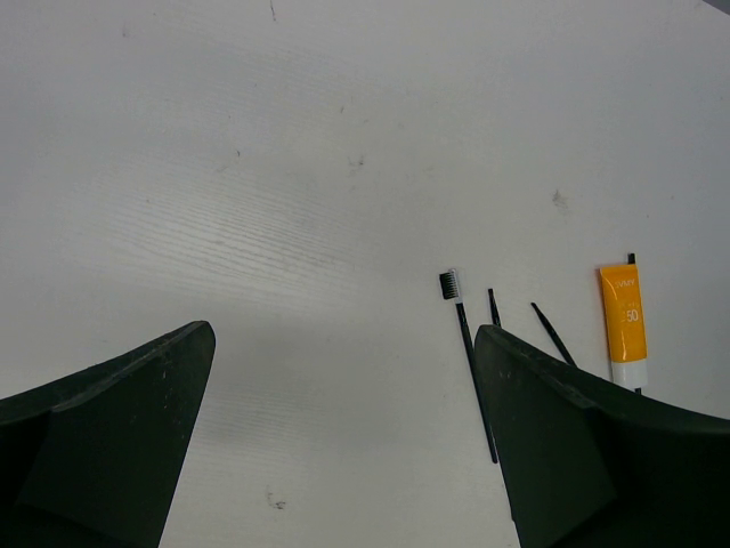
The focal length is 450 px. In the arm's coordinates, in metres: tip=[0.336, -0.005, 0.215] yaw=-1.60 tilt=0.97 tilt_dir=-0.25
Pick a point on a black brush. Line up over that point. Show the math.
Black brush: at (449, 279)
Spot straight below the gripper: (274, 316)
Gap right in the picture: about 0.145 m
Gap up in the picture: about 0.031 m
Picture right, in the arm's axes = (cos(yaw), sin(yaw)) = (cos(-1.60), sin(-1.60)) = (-0.029, -1.000)
Picture up, in the arm's axes = (-sin(yaw), cos(yaw)) = (1.000, -0.029)
Move = gap right * picture right + gap up * picture up = 0.145 * (-0.029, -1.000) + 0.031 * (1.000, -0.029) = (0.027, -0.146) m
Target = tip + move = (0.336, -0.005) + (0.027, -0.146) = (0.363, -0.151) m
Distance to move = sqrt(0.027^2 + (-0.146)^2) = 0.148 m
Lined up already (within 0.02 m)? 0.148 >= 0.02, so no
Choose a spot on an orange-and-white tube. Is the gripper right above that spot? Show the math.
Orange-and-white tube: at (619, 280)
Spot straight below the gripper: (274, 316)
Gap right in the picture: about 0.314 m
Gap up in the picture: about 0.034 m
Picture right, in the arm's axes = (cos(yaw), sin(yaw)) = (cos(-1.60), sin(-1.60)) = (-0.029, -1.000)
Picture up, in the arm's axes = (-sin(yaw), cos(yaw)) = (1.000, -0.029)
Move = gap right * picture right + gap up * picture up = 0.314 * (-0.029, -1.000) + 0.034 * (1.000, -0.029) = (0.025, -0.315) m
Target = tip + move = (0.336, -0.005) + (0.025, -0.315) = (0.361, -0.320) m
Distance to move = sqrt(0.025^2 + (-0.315)^2) = 0.316 m
Lined up (within 0.02 m)? 0.316 >= 0.02, so no
